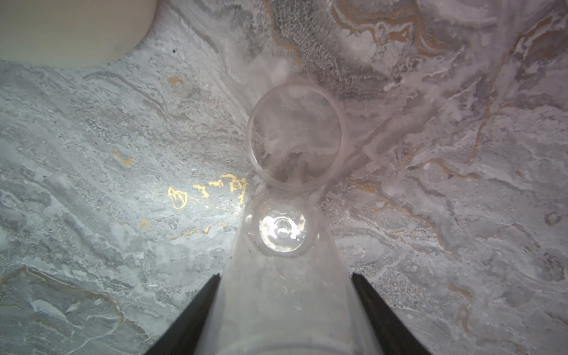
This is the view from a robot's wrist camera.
Query: Need depth of the round translucent lid at (295, 135) from the camera.
Result: 0.138m
Query: How far back from the lens is pixel (296, 53)?
Result: 0.124m
Query: What depth does the camera see pixel (414, 269) at?
Result: 0.175m
